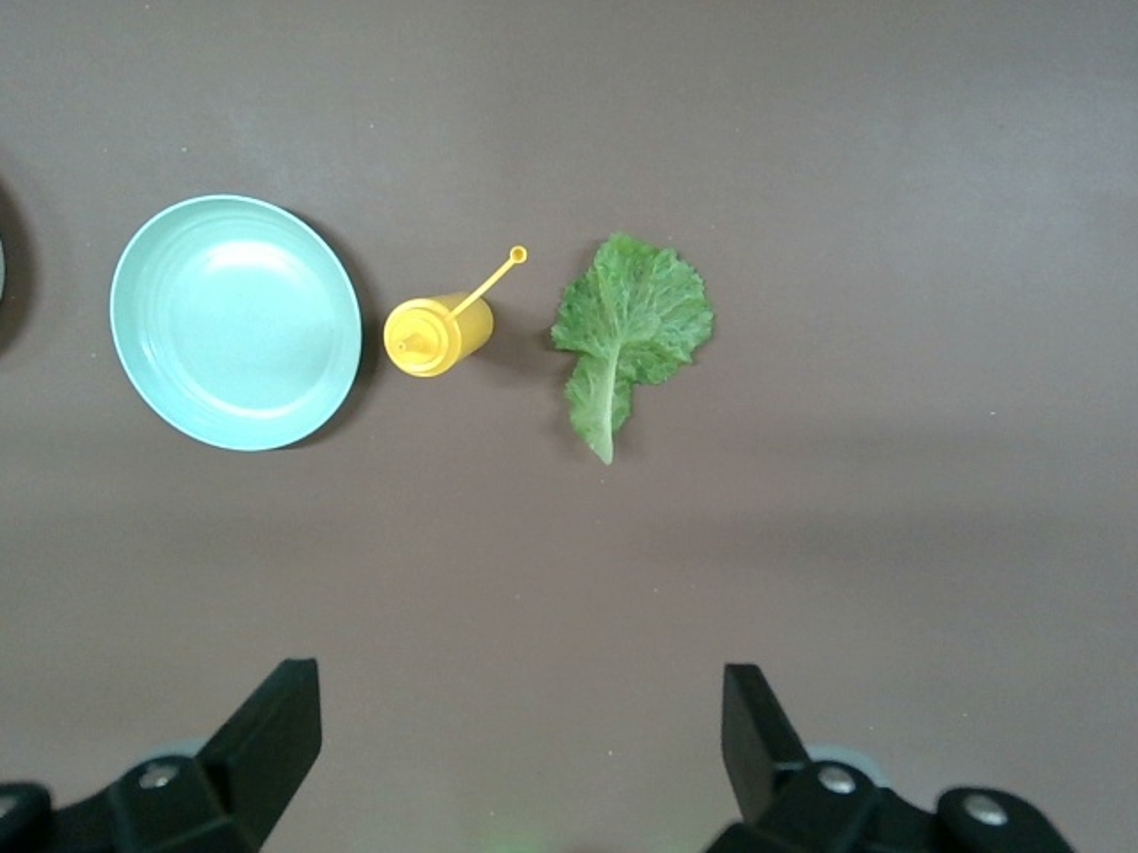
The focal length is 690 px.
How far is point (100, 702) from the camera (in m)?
0.644
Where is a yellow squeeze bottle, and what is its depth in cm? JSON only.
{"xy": [432, 333], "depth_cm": 40.4}
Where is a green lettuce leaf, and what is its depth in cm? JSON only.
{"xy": [633, 318], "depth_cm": 53.0}
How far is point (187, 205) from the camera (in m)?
0.514
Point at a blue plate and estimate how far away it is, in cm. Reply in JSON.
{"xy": [235, 310], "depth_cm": 55.0}
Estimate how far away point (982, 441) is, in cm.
56.3
